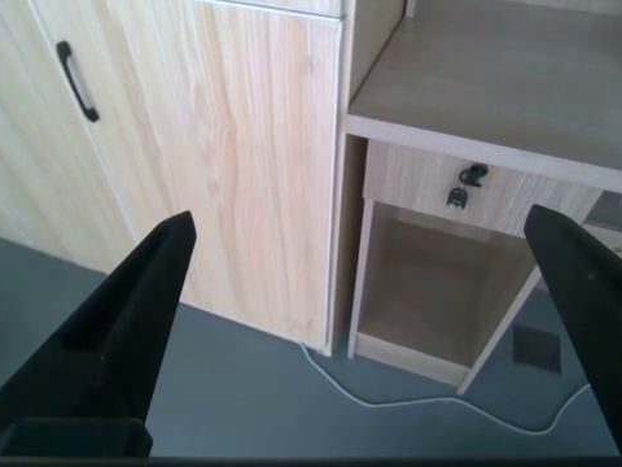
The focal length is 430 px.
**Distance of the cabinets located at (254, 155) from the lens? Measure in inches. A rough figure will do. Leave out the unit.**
24

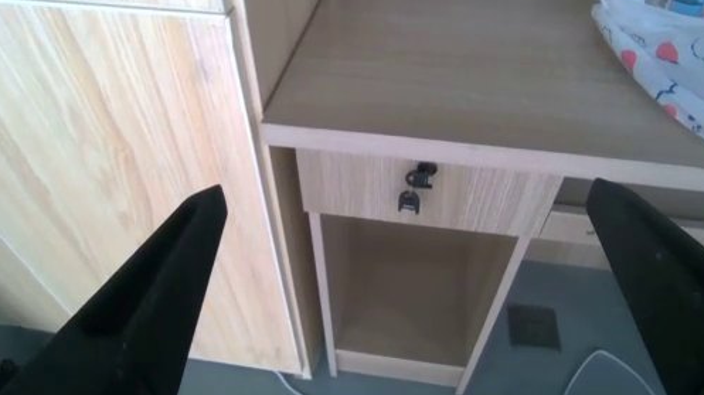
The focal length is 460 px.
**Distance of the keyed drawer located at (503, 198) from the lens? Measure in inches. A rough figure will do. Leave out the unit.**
20

